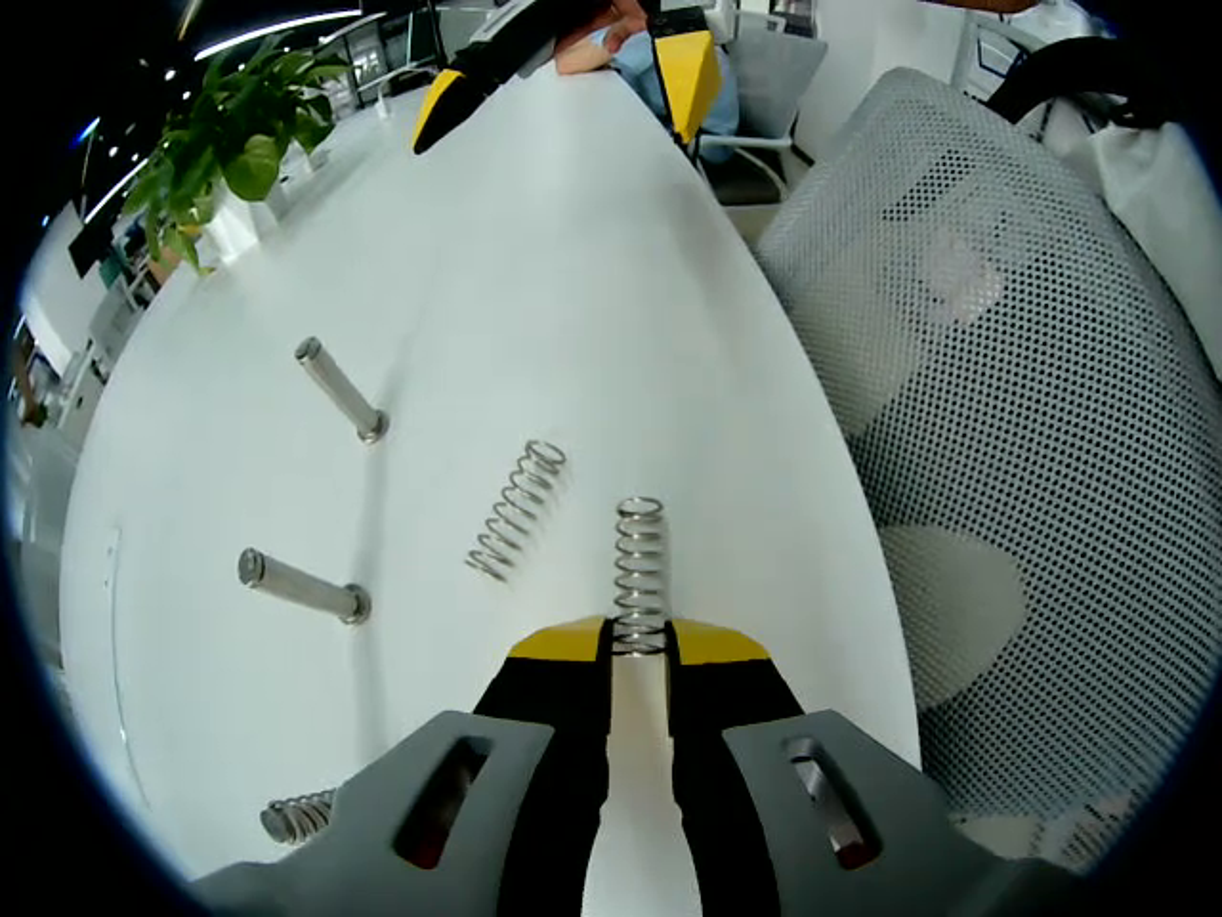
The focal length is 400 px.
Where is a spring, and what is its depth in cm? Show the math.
Pixel: (638, 526)
Edge pixels: (615, 576), (665, 576)
Apparent span = 665 - 615 = 50 px
Physical span ≈ 1.7 cm
Depth = focal length × physical span / apparent span = 400 × 1.7 / 50 = 13.6 cm
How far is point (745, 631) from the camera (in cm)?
11.9
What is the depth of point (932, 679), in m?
0.12
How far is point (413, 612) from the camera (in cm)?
12.2
